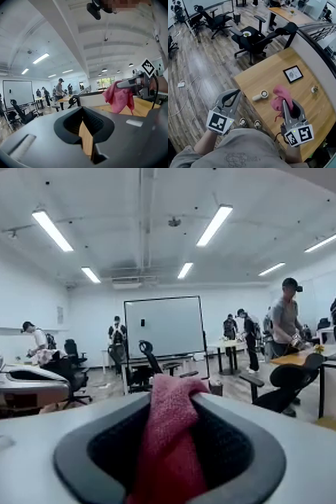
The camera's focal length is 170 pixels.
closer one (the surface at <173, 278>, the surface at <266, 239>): the surface at <266, 239>
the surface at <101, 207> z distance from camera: 2.5 m
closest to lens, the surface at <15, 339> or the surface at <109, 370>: the surface at <15, 339>
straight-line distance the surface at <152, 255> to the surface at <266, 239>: 3.6 m
